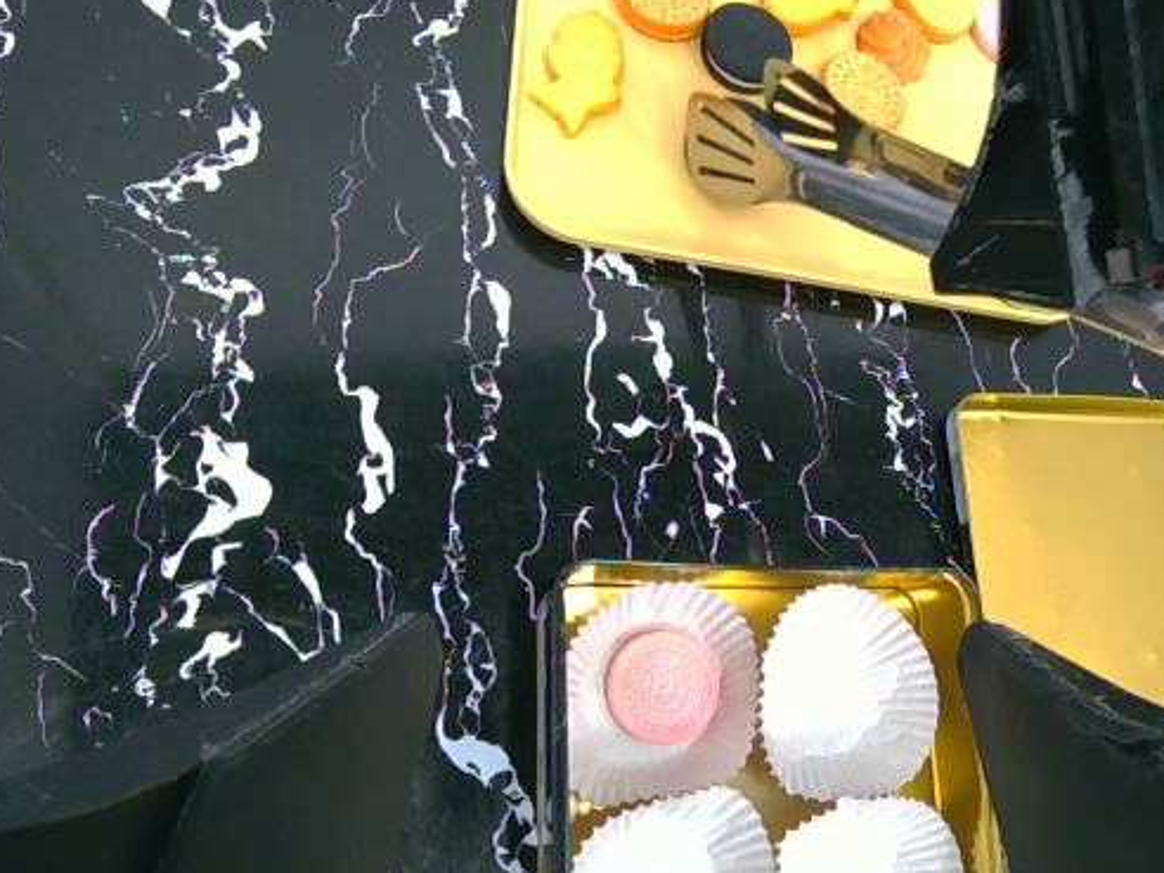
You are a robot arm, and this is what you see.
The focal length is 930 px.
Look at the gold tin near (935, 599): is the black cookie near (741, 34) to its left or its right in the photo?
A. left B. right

A

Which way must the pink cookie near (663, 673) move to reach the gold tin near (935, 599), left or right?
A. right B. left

A

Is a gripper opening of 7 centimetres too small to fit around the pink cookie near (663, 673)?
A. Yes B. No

B

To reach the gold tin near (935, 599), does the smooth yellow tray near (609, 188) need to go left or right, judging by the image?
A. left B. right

B

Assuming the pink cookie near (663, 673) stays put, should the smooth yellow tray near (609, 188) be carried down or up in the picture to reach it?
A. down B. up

A

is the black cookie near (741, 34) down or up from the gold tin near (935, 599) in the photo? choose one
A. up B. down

A

